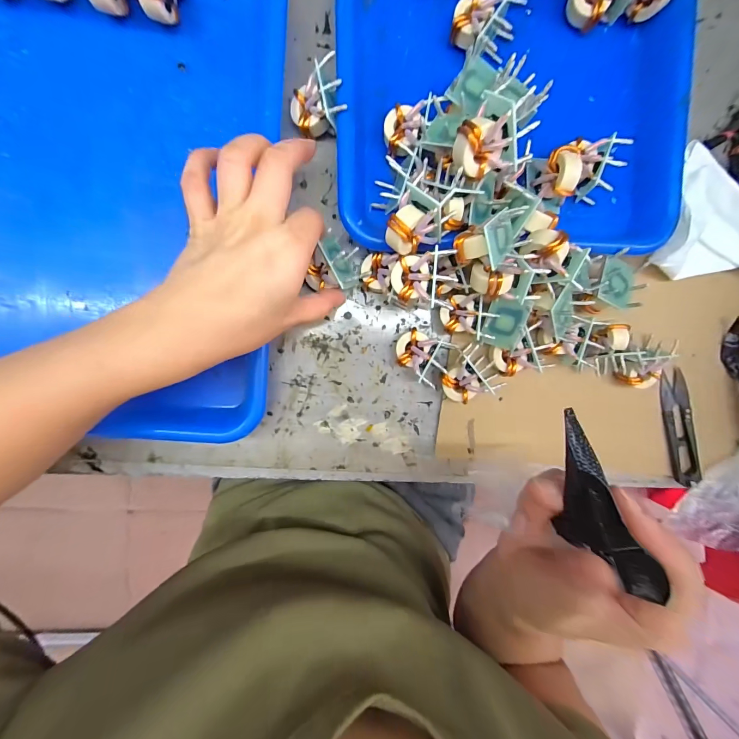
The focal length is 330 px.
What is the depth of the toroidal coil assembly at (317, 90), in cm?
22.6
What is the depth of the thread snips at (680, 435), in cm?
28.6
